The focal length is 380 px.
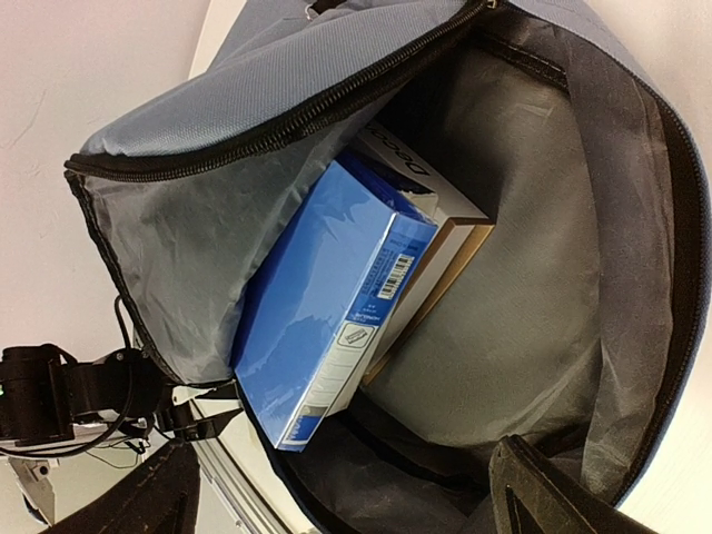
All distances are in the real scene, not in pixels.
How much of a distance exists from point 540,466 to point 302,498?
0.182 metres

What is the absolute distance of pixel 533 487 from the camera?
2.91 inches

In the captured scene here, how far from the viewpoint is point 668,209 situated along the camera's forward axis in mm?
99

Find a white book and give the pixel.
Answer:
[439,217]

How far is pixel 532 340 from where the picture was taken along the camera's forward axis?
0.175m

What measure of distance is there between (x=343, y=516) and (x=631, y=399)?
16.9 centimetres

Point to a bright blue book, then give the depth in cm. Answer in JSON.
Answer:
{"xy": [323, 300], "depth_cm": 16.6}

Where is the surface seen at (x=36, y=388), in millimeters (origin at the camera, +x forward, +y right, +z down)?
(227, -251, 98)

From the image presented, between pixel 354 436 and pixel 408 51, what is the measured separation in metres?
0.238

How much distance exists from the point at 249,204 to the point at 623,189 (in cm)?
16.4

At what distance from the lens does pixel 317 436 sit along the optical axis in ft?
0.822

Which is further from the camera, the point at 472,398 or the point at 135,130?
the point at 472,398

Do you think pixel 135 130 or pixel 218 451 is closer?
pixel 135 130

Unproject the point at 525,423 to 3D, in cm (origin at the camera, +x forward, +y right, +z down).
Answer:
(17.2, 9.1, 8.0)

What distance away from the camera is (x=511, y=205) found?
186 mm

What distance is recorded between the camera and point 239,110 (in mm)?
127

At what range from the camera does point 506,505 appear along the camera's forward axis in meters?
0.086

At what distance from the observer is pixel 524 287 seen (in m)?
0.181

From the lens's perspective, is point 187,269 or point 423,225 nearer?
point 423,225
